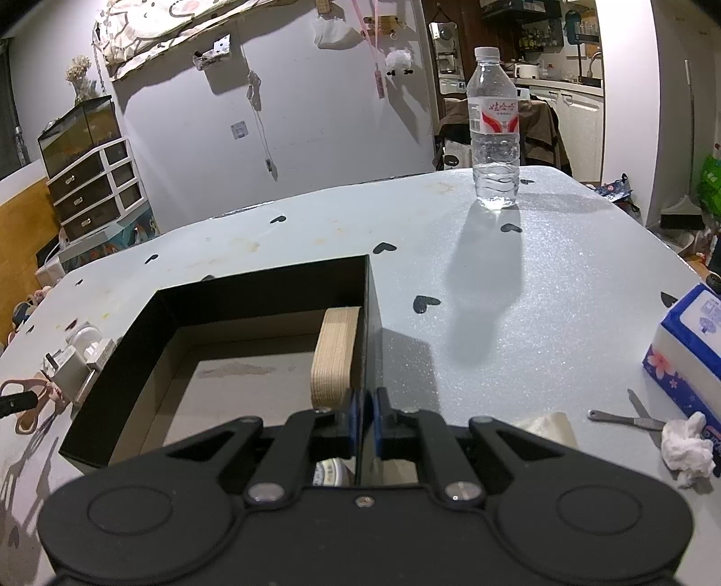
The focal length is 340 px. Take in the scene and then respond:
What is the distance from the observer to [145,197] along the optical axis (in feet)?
3.499

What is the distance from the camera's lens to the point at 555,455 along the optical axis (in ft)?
0.211

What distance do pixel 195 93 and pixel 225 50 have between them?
0.197 m

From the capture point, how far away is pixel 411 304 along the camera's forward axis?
29.4cm

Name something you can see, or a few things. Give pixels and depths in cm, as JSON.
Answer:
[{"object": "pale plywood block", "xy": [336, 356], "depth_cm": 20.3}, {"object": "open black cardboard box", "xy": [253, 282], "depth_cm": 25.4}]

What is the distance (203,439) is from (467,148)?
111.0cm

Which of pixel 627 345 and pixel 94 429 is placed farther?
pixel 627 345

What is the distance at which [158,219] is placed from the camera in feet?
3.755

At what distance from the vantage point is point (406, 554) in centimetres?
4.1

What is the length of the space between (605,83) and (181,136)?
198.4 centimetres

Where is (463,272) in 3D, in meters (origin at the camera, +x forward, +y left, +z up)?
(0.321, -0.093, 0.040)

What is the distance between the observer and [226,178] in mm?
1088

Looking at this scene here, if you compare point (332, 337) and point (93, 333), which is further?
point (93, 333)

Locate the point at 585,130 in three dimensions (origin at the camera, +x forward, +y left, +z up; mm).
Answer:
(1427, -1256, 1058)

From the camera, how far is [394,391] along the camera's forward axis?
0.224 meters

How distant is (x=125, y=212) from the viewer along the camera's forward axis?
3.076 ft

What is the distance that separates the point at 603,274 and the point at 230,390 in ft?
1.193

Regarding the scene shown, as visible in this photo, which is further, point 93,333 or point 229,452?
point 93,333
